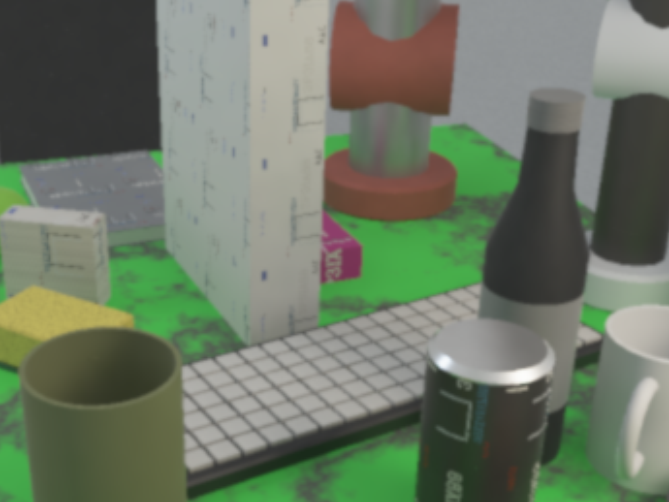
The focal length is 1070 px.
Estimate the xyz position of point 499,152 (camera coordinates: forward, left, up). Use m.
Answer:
(1.239, -0.182, 0.110)

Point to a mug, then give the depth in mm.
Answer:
(105,452), 532 mm

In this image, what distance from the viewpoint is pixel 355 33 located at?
1.000 metres

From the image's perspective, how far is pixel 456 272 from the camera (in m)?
0.947

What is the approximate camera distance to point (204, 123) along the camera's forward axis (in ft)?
2.691

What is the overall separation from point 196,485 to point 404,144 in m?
0.495

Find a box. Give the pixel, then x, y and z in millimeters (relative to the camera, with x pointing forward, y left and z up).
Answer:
(243, 119), at (745, 64, 91)

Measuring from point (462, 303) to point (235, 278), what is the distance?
0.181 meters

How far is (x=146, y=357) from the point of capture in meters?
0.598

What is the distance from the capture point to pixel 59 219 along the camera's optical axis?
32.80 inches

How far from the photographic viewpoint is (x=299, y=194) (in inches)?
30.47

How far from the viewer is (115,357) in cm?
60.3

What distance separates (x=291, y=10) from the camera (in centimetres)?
71.7

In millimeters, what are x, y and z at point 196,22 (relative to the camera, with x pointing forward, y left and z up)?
(800, 103, 170)

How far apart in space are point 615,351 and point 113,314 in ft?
1.132
